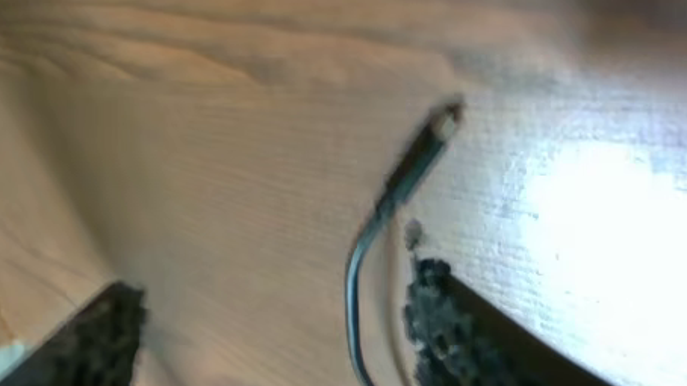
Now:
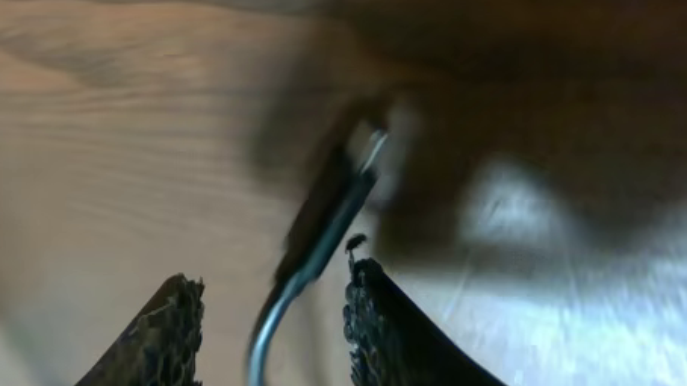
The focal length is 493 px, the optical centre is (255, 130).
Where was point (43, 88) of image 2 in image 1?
[221, 81]
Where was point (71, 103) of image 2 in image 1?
[241, 93]
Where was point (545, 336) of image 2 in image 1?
[546, 264]
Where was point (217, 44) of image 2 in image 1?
[357, 62]
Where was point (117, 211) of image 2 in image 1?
[255, 173]
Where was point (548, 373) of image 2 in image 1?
[547, 292]
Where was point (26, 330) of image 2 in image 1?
[138, 279]
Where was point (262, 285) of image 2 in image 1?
[357, 231]
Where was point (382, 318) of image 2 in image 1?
on the gripper
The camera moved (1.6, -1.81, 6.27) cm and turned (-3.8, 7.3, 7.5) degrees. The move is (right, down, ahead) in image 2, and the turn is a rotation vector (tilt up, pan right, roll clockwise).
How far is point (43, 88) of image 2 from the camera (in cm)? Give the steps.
Same point in image 1: (221, 81)
Lens distortion: small
With the camera's turn undone = (221, 81) rotated by (3.8, -7.3, -7.5) degrees = (148, 56)
Disparity in x = 148 - 43 = 105 px
Pixels from centre = 148 - 255 = -107 px
Depth = (focal length · move right - pixels from centre · move ahead) / disparity = (493 · 1.6 - (-107) · 6.27) / 105 = (788.8 - (-670.89)) / 105 = 1459.69 / 105 = 13.9 cm
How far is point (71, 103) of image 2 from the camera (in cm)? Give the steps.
Same point in image 1: (241, 93)
Lens distortion: small
With the camera's turn undone = (241, 93) rotated by (3.8, -7.3, -7.5) degrees = (170, 66)
Disparity in x = 170 - 71 = 99 px
Pixels from centre = 170 - 255 = -85 px
Depth = (focal length · move right - pixels from centre · move ahead) / disparity = (493 · 1.6 - (-85) · 6.27) / 99 = (788.8 - (-532.95)) / 99 = 1321.75 / 99 = 13.4 cm
